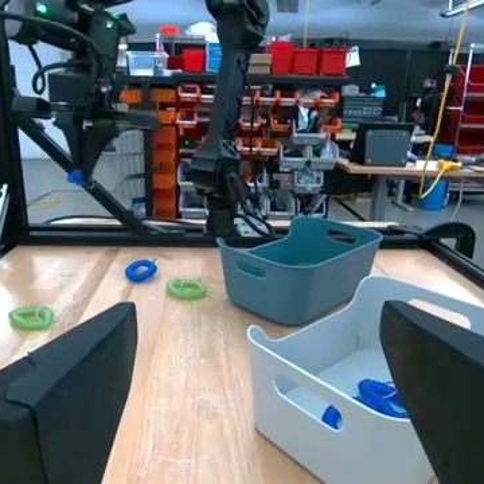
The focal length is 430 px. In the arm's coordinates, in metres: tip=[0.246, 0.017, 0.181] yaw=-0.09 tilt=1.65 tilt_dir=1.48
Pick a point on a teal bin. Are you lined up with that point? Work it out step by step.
Teal bin: at (295, 276)
Spot straight below the gripper: below the image
Gap right in the image ≈ 0.074 m
Gap up in the image ≈ 0.337 m
Image right, in the arm's axes = (cos(yaw), sin(yaw)) = (cos(-0.09), sin(-0.09)) = (0.996, -0.090)
Image up, in the arm's axes = (-sin(yaw), cos(yaw)) = (0.090, 0.996)
Move = gap right × image right + gap up × image up = 0.074 × (0.996, -0.090) + 0.337 × (0.090, 0.996) = (0.104, 0.329) m
New position = tip + move = (0.246, 0.017) + (0.104, 0.329) = (0.350, 0.346) m
Distance to move = √(0.104² + 0.329²) = 0.345 m
Lined up (within 0.02 m)? 0.345 ≥ 0.02, so no
